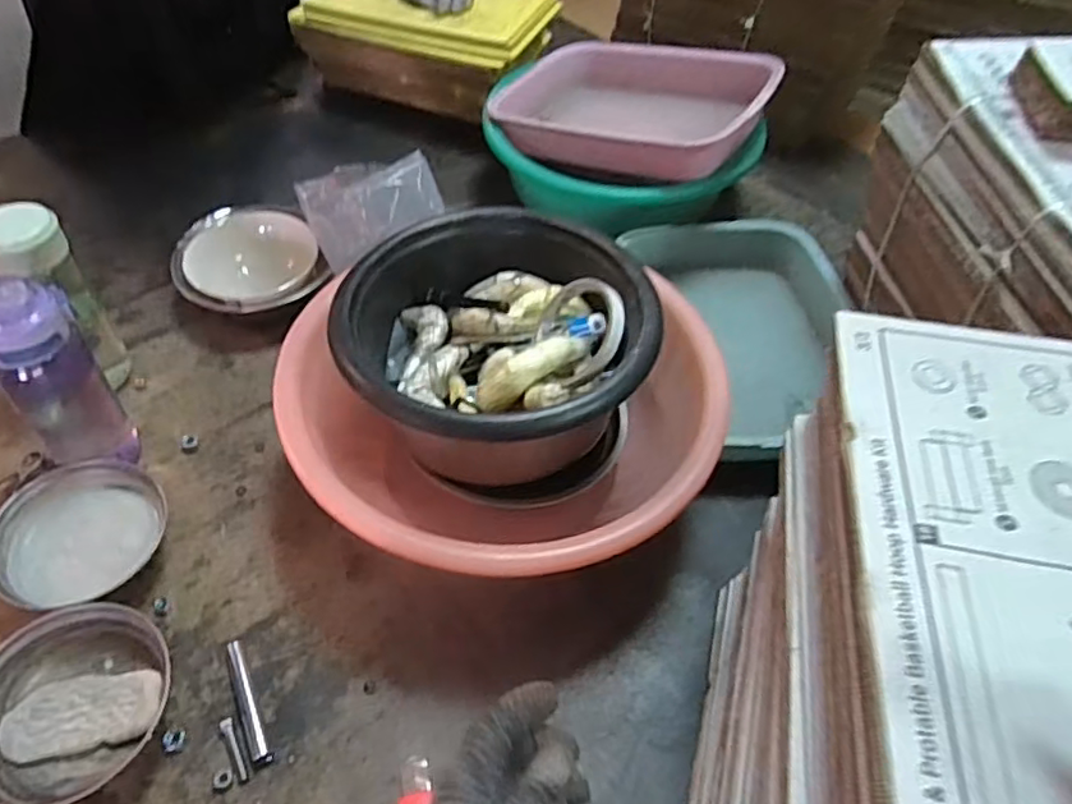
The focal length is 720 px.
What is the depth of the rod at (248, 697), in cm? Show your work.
Edge pixels: (227, 643), (262, 768)
True size ≈ 10.0 cm
Size in the image = √((262 − 227)² + (768 − 643)²) = 130 px
Distance = focal length × true size / size in the image = 720 × 10.0 / 130 = 55.4 cm
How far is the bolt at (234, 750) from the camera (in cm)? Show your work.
Edge pixels: (223, 718), (246, 783)
True size ≈ 5.1 cm
Size in the image = √((246 − 223)² + (783 − 718)²) = 69 px
Distance = focal length × true size / size in the image = 720 × 5.1 / 69 = 53.2 cm
